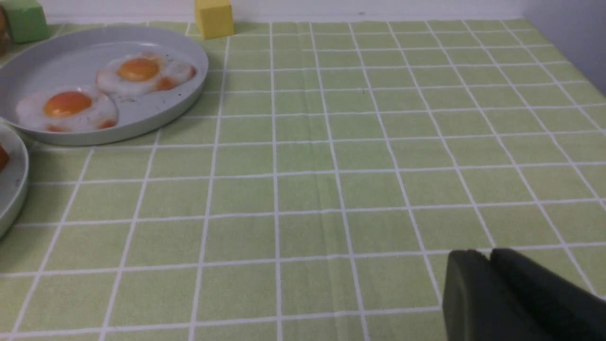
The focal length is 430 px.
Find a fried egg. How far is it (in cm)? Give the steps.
Pixel: (70, 108)
Edge pixels: (15, 110), (116, 107)
Size in pixels = √((116 - 15)² + (110 - 107)²) = 101 px
Real size ≈ 8.4 cm
Depth = focal length · real size / size in pixels = 430 · 8.4 / 101 = 35.8 cm
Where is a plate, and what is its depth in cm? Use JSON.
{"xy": [59, 63], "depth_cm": 43.5}
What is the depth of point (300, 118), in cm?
38.5
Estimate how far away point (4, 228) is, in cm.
27.4
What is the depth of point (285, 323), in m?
0.242
